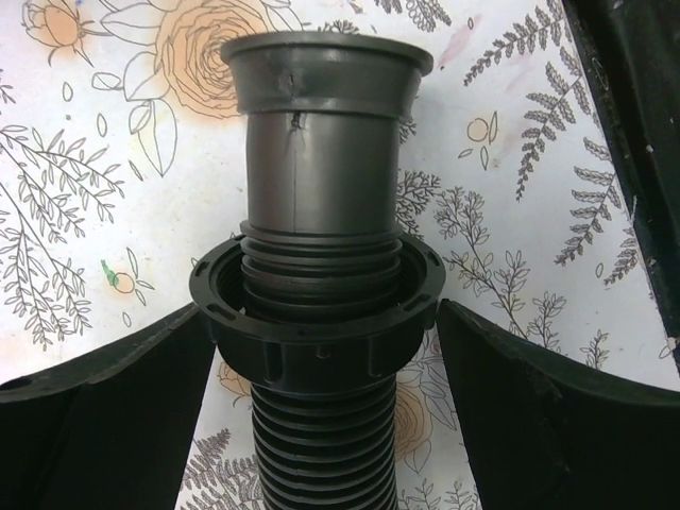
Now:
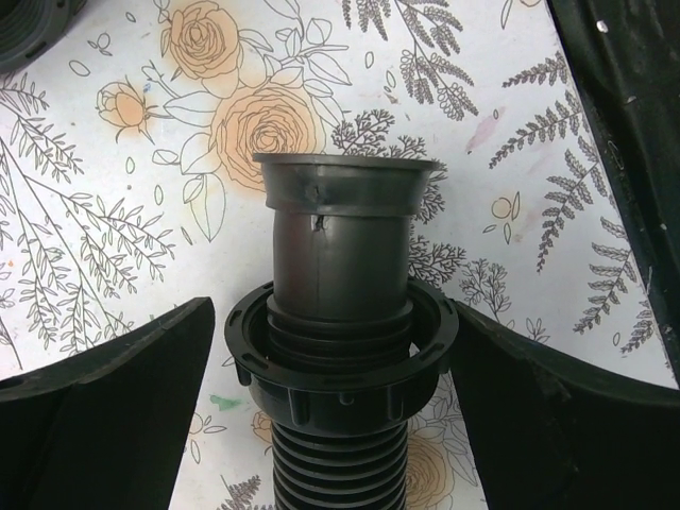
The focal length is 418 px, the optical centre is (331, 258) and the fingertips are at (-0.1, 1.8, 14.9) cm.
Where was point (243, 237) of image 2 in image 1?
[199, 170]
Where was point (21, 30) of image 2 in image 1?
out of view
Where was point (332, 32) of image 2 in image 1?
out of view
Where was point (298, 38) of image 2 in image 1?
out of view
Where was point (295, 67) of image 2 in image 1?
out of view
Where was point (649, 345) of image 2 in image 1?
[633, 276]
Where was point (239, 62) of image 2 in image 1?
out of view
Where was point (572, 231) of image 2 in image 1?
[553, 153]
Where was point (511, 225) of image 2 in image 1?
[488, 149]
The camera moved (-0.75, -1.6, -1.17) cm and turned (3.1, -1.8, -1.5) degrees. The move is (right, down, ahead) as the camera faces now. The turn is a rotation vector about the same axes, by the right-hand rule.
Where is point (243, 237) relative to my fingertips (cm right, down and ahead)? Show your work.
Match in image 1: (199, 170)
Lens distortion: small
Without the rotation = (199, 170) rotated by (-3.1, 1.8, 1.5) degrees = (217, 191)
Parallax in y = 191 − 237 = -46 px
Pixels from centre = 191 − 258 = -67 px
Depth = (focal length × move down − pixels from centre × move ahead) / parallax = (418 × (-1.6) − (-67) × (-1.17)) / (-46) = (-668.8 − 78.39) / (-46) = -747.19 / (-46) = 16.2 cm
Right of the camera = (x − centre x) × depth / focal length = (243 − 331) × 16.2 / 418 = -3.4 cm
Down from the camera = (y − centre y) × depth / focal length = (237 − 258) × 16.2 / 418 = -0.8 cm
From the fingertips = (right, down, depth) − fingertips = (-3.4, -0.8, 16.2) − (-0.1, 1.8, 14.9) = (-3.3, -2.6, 1.3) cm
Between the fingers? no
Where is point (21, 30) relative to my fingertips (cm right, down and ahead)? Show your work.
Match in image 1: out of view, so can't triangulate
Estimated depth ≈ 14.4 cm
Right of the camera ≈ -10.8 cm
Down from the camera ≈ -8.0 cm
From the fingertips = (right, down, depth) − fingertips = (-10.8, -8.0, 14.4) − (-0.1, 1.8, 14.9) = (-10.7, -9.8, -0.5) cm
Between the fingers? no
